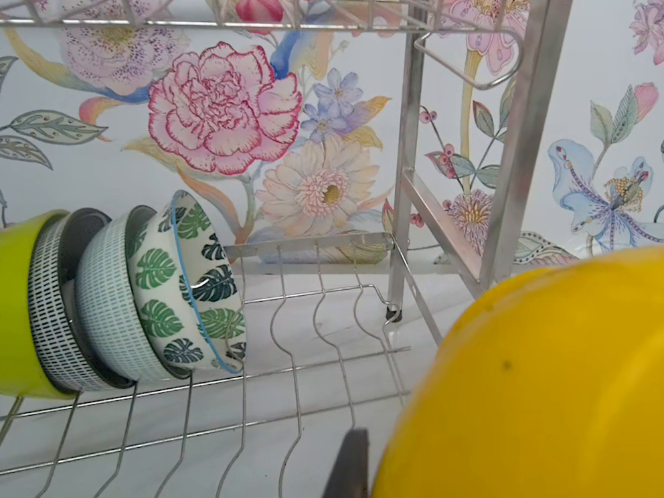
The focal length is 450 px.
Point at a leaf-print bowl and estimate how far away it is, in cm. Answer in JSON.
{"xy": [205, 266], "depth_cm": 36.1}
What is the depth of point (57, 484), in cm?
29.4
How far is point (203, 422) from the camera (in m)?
0.339
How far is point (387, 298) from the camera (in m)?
0.473
